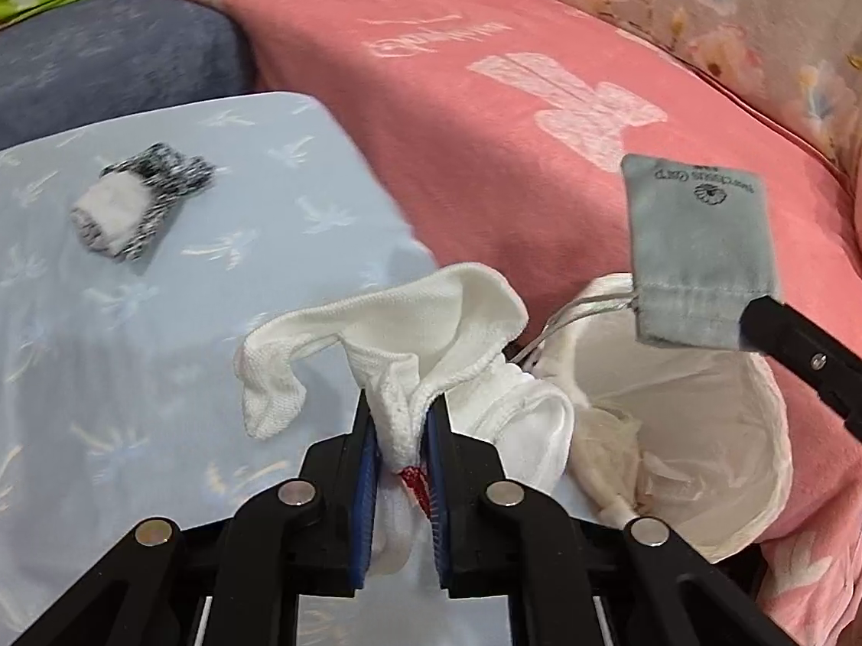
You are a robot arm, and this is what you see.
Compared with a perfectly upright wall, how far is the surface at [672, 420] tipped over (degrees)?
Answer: 8°
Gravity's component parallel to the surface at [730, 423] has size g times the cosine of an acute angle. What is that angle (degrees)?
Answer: 4°
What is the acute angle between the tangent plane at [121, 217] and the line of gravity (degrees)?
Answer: 54°
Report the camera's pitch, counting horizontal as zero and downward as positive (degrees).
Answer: 52°
